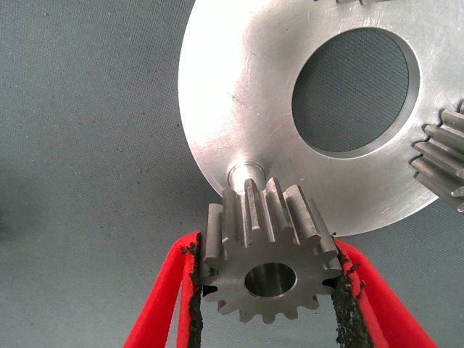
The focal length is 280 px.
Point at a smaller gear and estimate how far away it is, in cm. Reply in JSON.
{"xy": [440, 163], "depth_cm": 11.2}
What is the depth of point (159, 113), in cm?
11.8
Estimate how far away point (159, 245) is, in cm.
15.0
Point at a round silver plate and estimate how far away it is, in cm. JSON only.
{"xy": [247, 48], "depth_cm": 10.2}
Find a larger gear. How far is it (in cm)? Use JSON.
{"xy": [270, 255], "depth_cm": 7.8}
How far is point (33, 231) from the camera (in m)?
0.14
